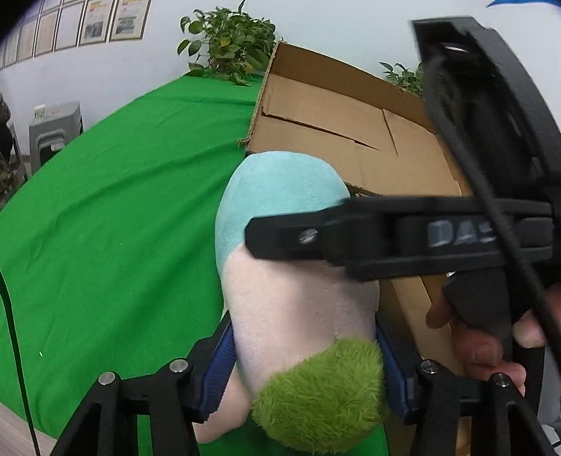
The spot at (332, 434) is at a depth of 6.8 centimetres.
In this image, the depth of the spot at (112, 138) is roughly 35.1 centimetres.
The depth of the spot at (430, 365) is 6.8 centimetres.
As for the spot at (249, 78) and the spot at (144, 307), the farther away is the spot at (249, 78).
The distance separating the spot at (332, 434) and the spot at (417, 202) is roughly 8.3 centimetres.
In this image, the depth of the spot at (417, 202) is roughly 6.6 centimetres.
